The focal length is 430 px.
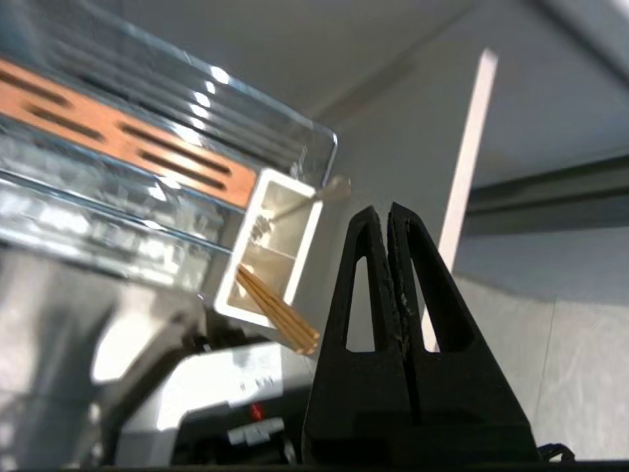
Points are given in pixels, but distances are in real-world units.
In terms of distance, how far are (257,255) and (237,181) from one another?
0.086m

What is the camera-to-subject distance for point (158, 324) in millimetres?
973

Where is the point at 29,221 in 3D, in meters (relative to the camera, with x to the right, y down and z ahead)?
(-0.477, -0.023, 0.753)

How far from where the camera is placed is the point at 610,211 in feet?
1.898

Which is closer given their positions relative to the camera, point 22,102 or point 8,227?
point 22,102

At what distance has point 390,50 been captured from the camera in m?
0.506

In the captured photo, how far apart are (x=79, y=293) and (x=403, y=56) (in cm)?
80.9

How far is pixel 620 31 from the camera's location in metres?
0.377

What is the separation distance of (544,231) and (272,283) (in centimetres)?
47.7

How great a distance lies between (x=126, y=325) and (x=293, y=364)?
405 millimetres

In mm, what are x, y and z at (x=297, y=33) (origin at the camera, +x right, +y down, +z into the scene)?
(-20, -245, 521)

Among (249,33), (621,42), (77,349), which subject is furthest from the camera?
(77,349)

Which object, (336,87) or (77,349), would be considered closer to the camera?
(336,87)

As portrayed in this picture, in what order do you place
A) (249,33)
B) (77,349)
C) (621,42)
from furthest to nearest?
(77,349), (249,33), (621,42)

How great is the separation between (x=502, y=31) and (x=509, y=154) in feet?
0.910

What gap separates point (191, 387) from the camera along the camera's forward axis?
743 millimetres

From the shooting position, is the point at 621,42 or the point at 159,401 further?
the point at 159,401

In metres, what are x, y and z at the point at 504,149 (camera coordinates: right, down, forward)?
(0.301, -0.137, 0.656)

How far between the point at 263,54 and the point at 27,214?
0.491 metres

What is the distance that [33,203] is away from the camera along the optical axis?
758mm

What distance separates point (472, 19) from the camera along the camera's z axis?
1.392ft

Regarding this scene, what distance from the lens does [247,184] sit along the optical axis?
18.87 inches

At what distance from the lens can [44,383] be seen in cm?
90.4
